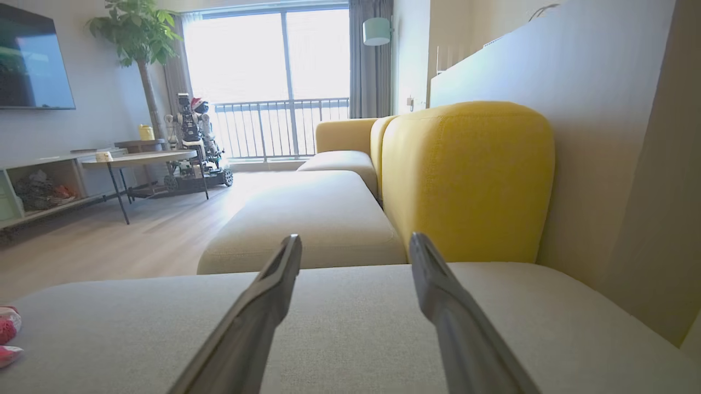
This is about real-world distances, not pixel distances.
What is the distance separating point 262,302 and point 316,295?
0.369 metres

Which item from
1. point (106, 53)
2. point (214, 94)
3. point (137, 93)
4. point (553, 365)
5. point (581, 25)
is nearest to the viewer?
point (553, 365)

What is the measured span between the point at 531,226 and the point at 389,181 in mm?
625

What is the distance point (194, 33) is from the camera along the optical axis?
329.4 cm

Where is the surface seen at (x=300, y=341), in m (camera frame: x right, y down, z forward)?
(-0.060, 0.176, 0.331)

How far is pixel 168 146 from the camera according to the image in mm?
2724

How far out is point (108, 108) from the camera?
97.12 inches

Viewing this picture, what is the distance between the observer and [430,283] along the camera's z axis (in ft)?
0.263

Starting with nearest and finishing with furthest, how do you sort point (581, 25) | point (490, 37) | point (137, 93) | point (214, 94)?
point (581, 25), point (490, 37), point (137, 93), point (214, 94)

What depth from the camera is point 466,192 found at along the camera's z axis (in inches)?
23.86

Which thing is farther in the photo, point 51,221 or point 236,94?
point 236,94

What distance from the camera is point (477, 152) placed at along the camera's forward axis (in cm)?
58.1

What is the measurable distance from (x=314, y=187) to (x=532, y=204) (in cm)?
84.7

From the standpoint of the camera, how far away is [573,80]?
532 mm

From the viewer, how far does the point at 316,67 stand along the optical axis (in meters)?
3.482

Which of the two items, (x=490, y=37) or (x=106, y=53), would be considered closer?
(x=490, y=37)

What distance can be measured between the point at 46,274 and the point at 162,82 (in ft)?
8.444

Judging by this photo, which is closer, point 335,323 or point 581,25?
point 335,323

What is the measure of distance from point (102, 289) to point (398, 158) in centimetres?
84.0

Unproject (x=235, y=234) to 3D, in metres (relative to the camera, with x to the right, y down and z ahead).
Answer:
(-0.325, 0.107, 0.772)

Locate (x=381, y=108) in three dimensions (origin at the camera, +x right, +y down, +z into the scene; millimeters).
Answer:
(403, -1112, 3436)

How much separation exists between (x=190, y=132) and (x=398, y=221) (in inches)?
100.95

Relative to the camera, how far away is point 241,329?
2.64 inches
